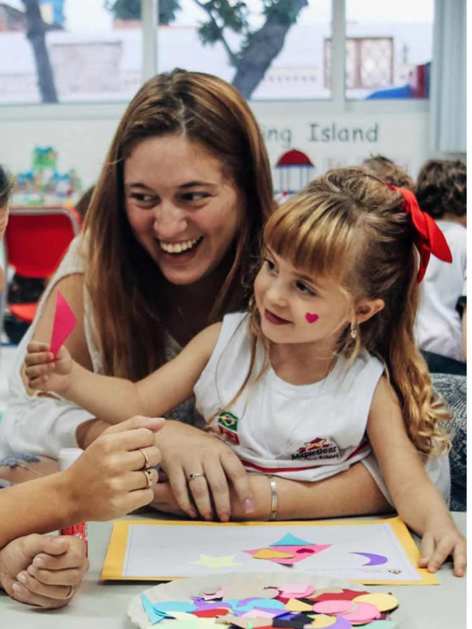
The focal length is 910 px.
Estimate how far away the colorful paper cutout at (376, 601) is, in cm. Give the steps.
Opposite edges: (353, 600), (398, 605)
True size: about 4.6 cm
Size in pixels = sqrt((398 - 353)^2 + (605 - 600)^2) = 45 px
Distance from the camera = focal length * true size / size in pixels = 910 * 4.6 / 45 = 93.0 cm
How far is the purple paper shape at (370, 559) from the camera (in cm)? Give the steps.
Opposite edges: (351, 554), (387, 559)
True size: about 4.4 cm
Size in pixels = sqrt((387 - 351)^2 + (559 - 554)^2) = 36 px
Distance from the camera = focal length * true size / size in pixels = 910 * 4.4 / 36 = 111.2 cm
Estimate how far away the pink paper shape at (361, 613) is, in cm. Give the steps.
Opposite edges: (340, 615), (381, 615)
True size: about 4.0 cm
Size in pixels = 381 - 340 = 41 px
Distance from the camera = focal length * true size / size in pixels = 910 * 4.0 / 41 = 88.8 cm
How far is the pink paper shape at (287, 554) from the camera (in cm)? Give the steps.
Opposite edges: (246, 551), (327, 548)
True size: about 10.1 cm
Size in pixels = sqrt((327 - 246)^2 + (551 - 548)^2) = 81 px
Distance from the camera = focal length * true size / size in pixels = 910 * 10.1 / 81 = 113.5 cm
